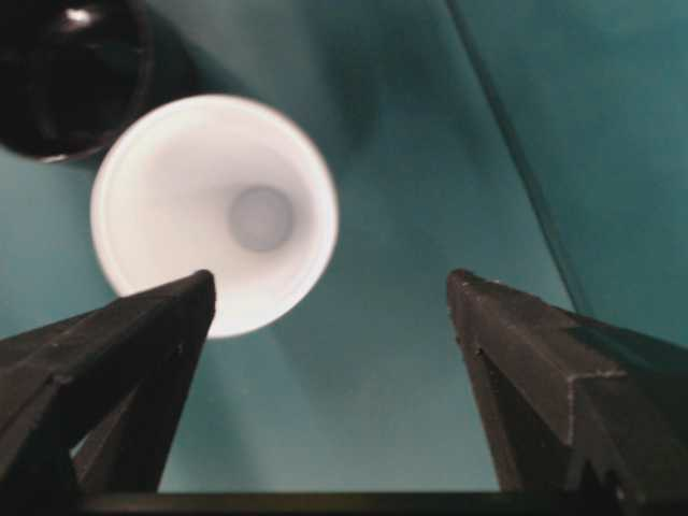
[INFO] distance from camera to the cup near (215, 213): 28.1 cm
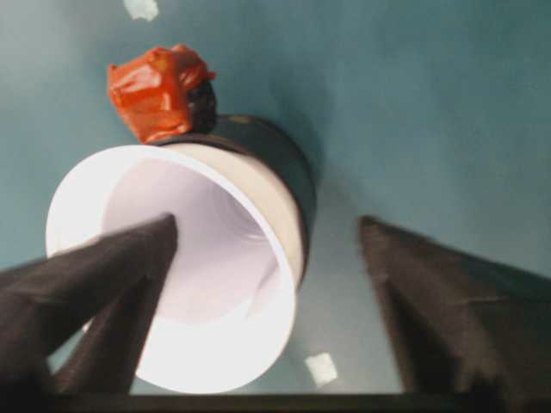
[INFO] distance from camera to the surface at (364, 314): 25.3 cm
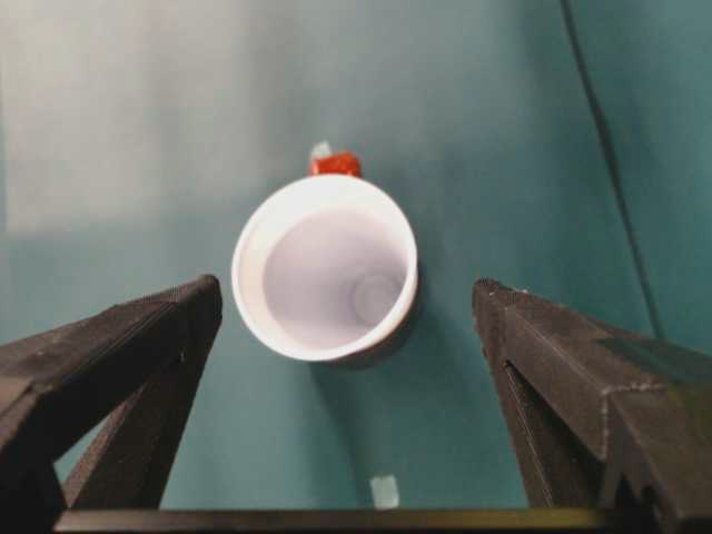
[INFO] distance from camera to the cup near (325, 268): 34.8 cm
